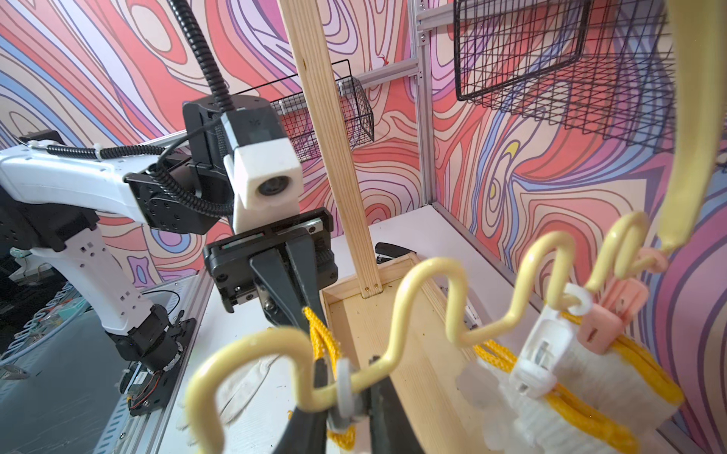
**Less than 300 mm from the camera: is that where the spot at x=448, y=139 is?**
No

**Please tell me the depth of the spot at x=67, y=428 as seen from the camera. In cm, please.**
That's 50.0 cm.

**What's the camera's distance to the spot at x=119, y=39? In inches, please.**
Depth: 21.1 in.

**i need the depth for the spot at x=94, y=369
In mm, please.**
Around 602 mm.

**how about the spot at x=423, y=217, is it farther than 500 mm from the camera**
Yes

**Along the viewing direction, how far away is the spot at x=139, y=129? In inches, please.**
Around 24.3 in.

